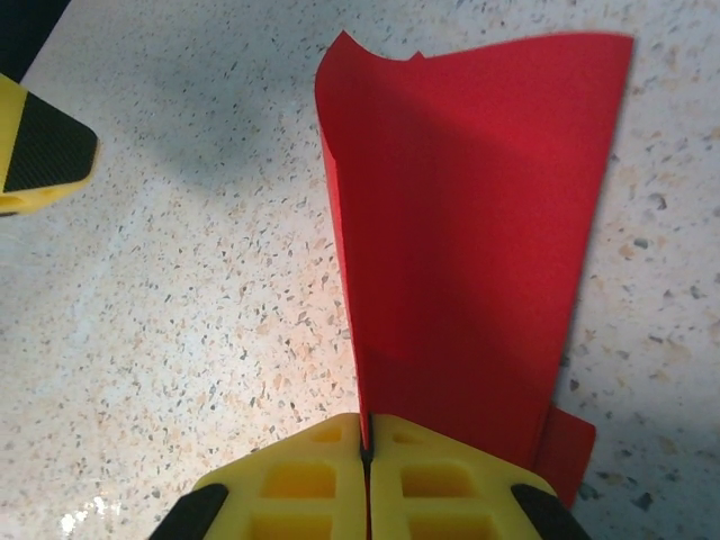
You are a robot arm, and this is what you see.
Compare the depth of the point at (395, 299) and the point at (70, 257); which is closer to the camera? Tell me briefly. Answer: Looks like the point at (395, 299).
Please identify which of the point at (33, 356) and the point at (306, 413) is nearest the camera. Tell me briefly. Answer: Going with the point at (306, 413).
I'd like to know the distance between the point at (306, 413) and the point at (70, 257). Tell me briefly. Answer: Roughly 0.21m in a straight line.
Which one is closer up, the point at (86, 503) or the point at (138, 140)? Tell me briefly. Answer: The nearer one is the point at (86, 503).
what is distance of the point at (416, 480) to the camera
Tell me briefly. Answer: Somewhere near 0.07m.
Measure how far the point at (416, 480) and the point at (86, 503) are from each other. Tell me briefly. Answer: I'd say 0.17m.
